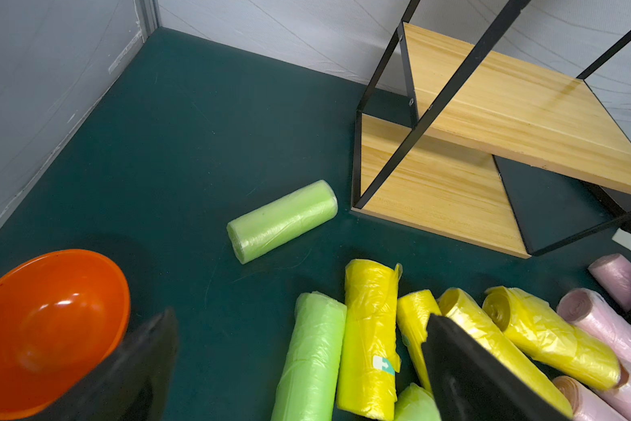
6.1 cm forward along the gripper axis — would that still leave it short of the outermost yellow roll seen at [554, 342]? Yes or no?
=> Yes
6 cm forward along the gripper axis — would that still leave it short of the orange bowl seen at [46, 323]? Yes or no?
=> Yes
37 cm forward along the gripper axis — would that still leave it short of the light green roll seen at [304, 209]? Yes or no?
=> No
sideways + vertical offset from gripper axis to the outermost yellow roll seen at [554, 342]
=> In the end effector's frame, pointing the fingers straight at the outermost yellow roll seen at [554, 342] calls for a shift of 28.5 cm right and 20.5 cm down.
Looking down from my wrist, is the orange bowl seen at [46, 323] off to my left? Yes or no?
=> Yes
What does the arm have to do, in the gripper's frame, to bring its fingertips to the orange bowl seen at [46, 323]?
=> The hand-frame displacement from the fingertips to the orange bowl seen at [46, 323] is 22.6 cm left, 12.7 cm down and 9.7 cm forward.
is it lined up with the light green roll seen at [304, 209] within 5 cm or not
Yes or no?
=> No
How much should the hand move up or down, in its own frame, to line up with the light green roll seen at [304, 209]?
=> For the arm to point straight at the light green roll seen at [304, 209], its up/down shift in the tool frame is 9.6 cm down.
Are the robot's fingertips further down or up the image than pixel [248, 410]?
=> The robot's fingertips are further up in the image.
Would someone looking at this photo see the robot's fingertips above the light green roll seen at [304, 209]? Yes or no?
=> No.
